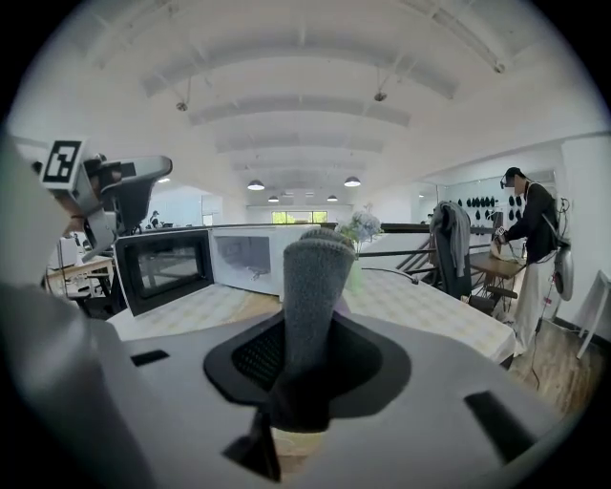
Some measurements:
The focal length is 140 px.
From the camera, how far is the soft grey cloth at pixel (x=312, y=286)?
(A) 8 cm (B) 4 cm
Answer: A
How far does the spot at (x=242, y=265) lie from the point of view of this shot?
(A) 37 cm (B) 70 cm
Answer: B
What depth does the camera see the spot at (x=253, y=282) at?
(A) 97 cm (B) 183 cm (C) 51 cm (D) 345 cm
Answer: C
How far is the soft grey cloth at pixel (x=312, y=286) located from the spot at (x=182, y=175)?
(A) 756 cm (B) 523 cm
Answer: B
